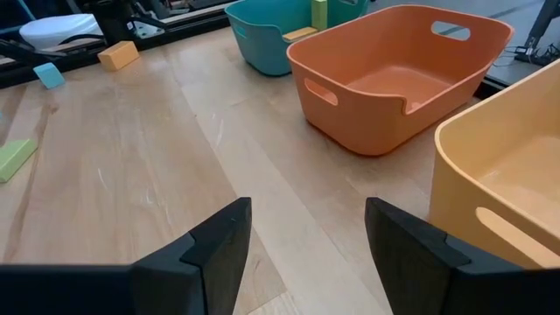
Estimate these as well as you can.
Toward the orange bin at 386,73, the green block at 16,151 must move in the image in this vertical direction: up.
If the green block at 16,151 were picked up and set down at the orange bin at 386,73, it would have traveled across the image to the right.
